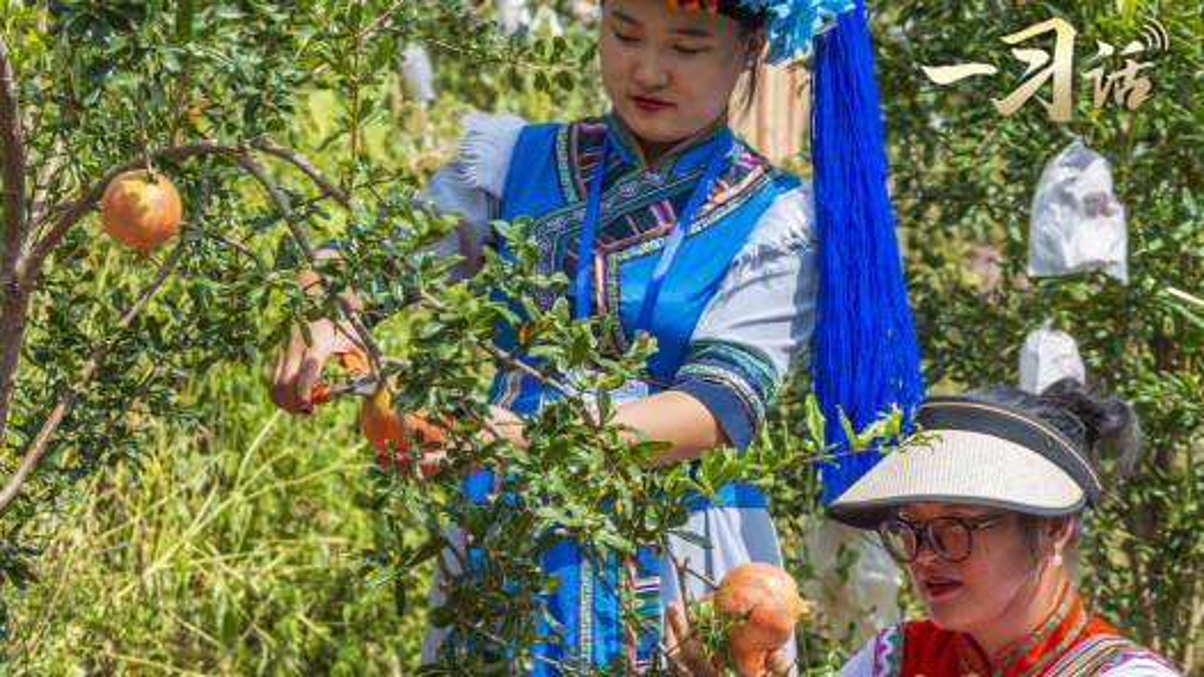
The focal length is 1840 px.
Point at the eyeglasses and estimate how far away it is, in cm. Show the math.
Pixel: (937, 536)
Edges: (882, 540), (1010, 513)
Size in pixels = √((1010 − 882)² + (540 − 513)²) = 131 px
True size ≈ 12.7 cm
Distance from the camera = focal length × true size ÷ size in pixels = 1840 × 12.7 ÷ 131 = 178.4 cm
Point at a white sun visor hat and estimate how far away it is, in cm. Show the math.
Pixel: (976, 467)
Edges: (829, 506), (1086, 456)
Size in pixels = √((1086 − 829)² + (506 − 456)²) = 262 px
True size ≈ 25.4 cm
Distance from the camera = focal length × true size ÷ size in pixels = 1840 × 25.4 ÷ 262 = 178.4 cm
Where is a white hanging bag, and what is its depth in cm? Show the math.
Pixel: (1076, 218)
Edges: (1076, 138), (1079, 271)
Size in pixels = √((1079 − 1076)² + (271 − 138)²) = 133 px
True size ≈ 17.4 cm
Distance from the camera = focal length × true size ÷ size in pixels = 1840 × 17.4 ÷ 133 = 240.7 cm
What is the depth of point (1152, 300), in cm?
250.0
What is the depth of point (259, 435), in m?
3.016
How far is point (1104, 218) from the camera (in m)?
2.404
